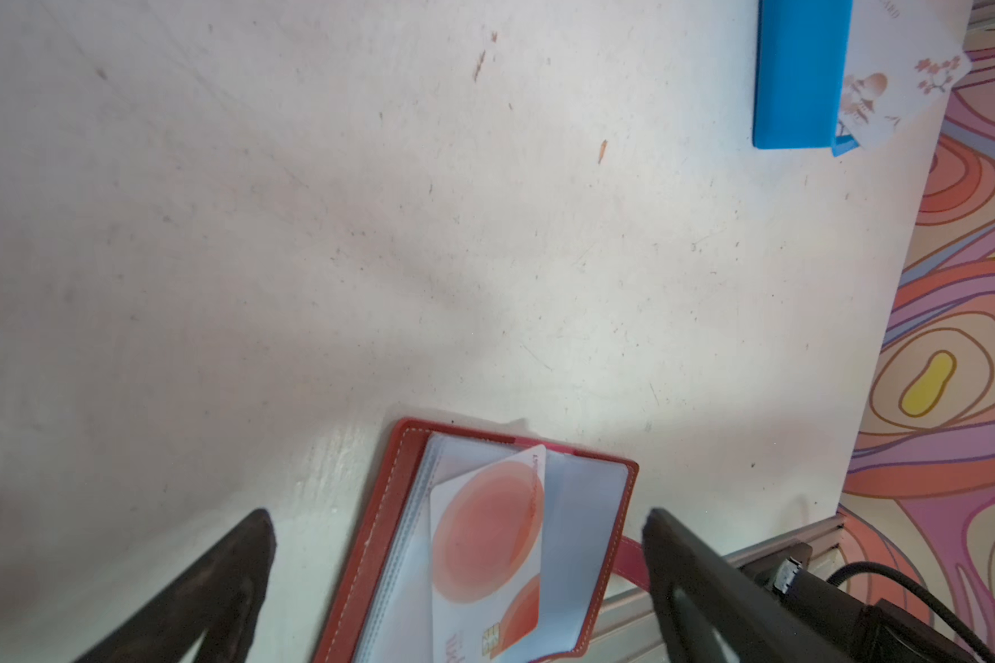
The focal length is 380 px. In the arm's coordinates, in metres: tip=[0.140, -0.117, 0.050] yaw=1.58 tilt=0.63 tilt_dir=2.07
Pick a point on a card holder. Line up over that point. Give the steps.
Card holder: pixel (400, 514)
Spot straight below the gripper: (394, 466)
Offset right in the picture ≈ 0.001 m
Offset up in the picture ≈ -0.016 m
Picture right, in the arm's axes = (cos(yaw), sin(yaw)) = (cos(1.58), sin(1.58)) = (-0.009, 1.000)
Picture up, in the arm's axes = (-sin(yaw), cos(yaw)) = (-1.000, -0.009)
Move = offset right * picture right + offset up * picture up = 0.001 * (-0.009, 1.000) + (-0.016) * (-1.000, -0.009) = (0.016, 0.001) m
Goal = tip + move = (0.140, -0.117) + (0.016, 0.001) = (0.156, -0.116) m
Length of the move = sqrt(0.016^2 + 0.001^2) = 0.016 m
Lined up before moving (within 0.02 m)? 0.016 < 0.02, so yes
